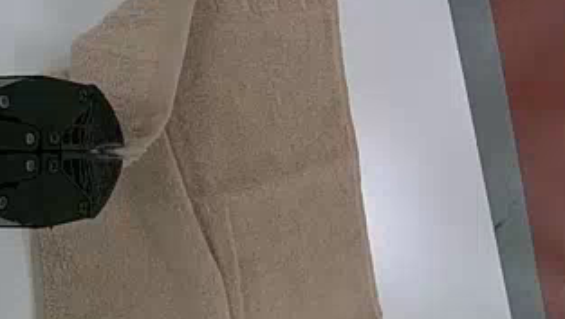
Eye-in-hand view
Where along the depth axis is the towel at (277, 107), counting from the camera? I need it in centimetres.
35.2 cm or so.
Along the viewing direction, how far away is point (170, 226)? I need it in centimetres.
The camera is 30.1 cm from point (170, 226).
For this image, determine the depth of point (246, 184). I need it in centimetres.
I'd estimate 34.1 cm.
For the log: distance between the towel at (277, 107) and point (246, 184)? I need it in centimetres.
My estimate is 7.5 cm.
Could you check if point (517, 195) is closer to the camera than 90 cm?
No
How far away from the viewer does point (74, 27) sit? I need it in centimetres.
It's 25.8 cm away.
